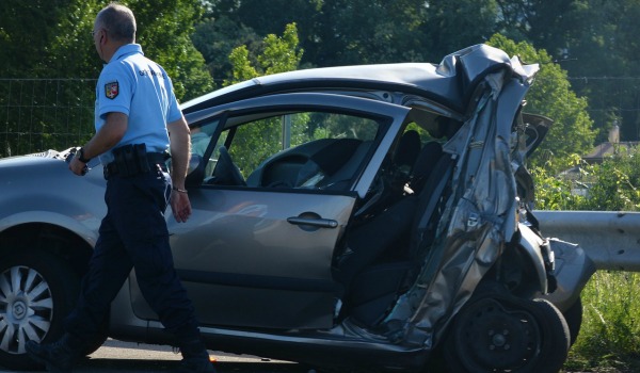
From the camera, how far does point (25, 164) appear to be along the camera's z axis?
38.7 feet

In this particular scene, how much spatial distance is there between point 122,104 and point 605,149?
13.5 m

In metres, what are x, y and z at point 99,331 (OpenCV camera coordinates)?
(-1.09, 0.72, 11.35)

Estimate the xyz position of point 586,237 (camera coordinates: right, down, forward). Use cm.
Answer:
(168, 32, 1446)

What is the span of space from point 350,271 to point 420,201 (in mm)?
516

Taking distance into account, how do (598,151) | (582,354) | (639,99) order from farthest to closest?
1. (598,151)
2. (639,99)
3. (582,354)

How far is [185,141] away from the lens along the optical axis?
10.8 meters

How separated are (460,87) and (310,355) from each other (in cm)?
170

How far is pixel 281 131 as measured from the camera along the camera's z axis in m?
12.9

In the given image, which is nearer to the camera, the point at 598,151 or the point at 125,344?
the point at 125,344

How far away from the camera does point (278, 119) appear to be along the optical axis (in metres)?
12.2

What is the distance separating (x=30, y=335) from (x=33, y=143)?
13.0 m

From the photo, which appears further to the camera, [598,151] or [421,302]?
[598,151]

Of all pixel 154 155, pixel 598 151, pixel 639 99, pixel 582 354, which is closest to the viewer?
pixel 154 155

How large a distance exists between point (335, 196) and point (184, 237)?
2.54 feet

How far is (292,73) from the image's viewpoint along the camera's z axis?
40.2 ft

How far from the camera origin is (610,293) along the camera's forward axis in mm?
14547

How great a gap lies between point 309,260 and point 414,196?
0.96m

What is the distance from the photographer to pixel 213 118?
11.8 metres

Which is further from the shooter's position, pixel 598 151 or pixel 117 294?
pixel 598 151

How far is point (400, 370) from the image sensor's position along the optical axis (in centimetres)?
1150

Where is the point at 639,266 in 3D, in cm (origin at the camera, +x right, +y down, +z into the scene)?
(196, 49, 1412)

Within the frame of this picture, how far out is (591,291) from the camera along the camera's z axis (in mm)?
14984
